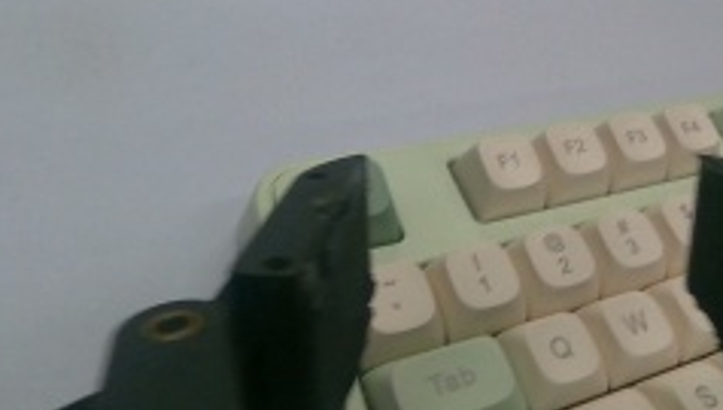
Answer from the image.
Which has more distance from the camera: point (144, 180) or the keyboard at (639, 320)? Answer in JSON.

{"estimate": "point (144, 180)"}

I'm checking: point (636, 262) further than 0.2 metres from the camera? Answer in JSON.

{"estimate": false}

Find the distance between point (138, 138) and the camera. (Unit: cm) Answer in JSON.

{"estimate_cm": 20.4}

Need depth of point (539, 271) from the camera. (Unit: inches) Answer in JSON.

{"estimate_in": 5.3}

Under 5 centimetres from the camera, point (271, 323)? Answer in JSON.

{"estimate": false}

